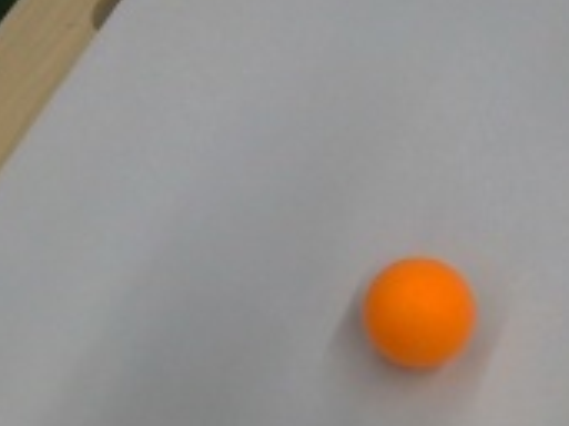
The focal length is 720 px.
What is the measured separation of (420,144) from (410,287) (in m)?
0.099

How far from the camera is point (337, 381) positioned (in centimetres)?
28.5

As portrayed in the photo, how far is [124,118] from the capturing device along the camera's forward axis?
38.4 cm

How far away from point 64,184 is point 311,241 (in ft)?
0.447

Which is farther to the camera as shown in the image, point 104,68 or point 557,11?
point 104,68

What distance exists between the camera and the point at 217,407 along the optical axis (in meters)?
0.289

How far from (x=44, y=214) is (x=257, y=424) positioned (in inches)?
6.27

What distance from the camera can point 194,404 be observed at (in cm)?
29.2

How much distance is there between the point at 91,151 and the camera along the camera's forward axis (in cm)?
37.7

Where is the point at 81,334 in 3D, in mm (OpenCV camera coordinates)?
(-92, 55, 321)

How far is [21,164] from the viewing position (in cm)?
38.3

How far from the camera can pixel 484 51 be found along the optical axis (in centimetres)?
35.6

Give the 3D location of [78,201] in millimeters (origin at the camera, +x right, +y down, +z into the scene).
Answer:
(-104, -6, 362)

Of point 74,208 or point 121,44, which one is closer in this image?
point 74,208

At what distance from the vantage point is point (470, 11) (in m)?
0.371

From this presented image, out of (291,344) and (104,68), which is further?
(104,68)

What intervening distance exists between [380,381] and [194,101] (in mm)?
179
